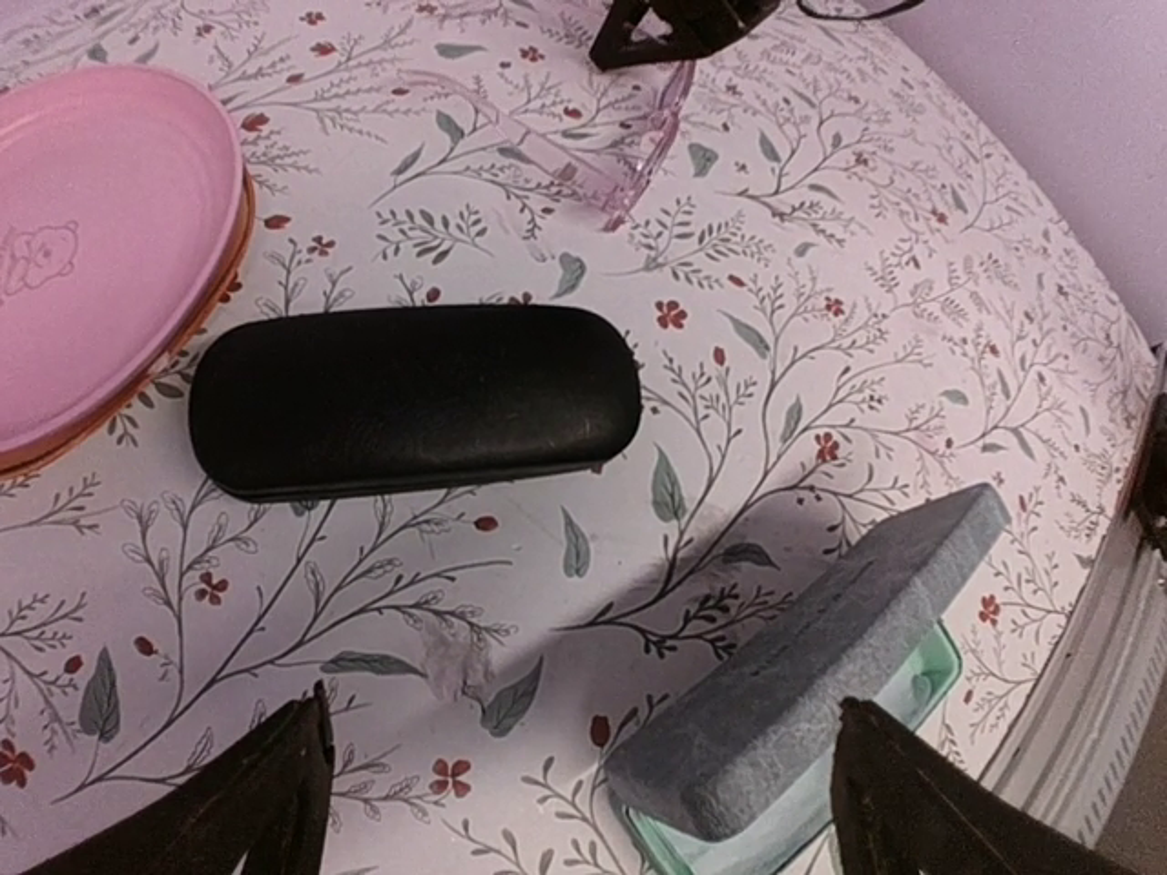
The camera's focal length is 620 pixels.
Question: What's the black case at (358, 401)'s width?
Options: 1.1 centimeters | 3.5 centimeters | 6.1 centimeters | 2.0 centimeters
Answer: 6.1 centimeters

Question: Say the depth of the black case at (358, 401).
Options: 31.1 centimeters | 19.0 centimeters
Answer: 19.0 centimeters

